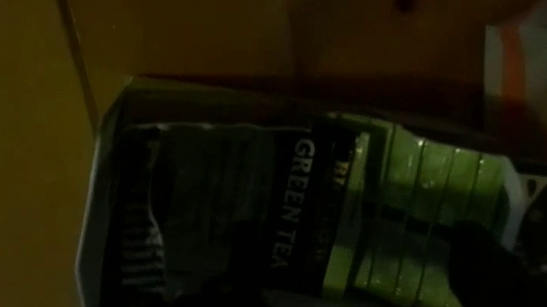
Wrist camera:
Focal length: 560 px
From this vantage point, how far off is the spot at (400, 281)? 0.199 m.
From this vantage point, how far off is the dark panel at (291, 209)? 0.190 m.
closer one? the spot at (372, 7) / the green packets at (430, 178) The green packets at (430, 178).
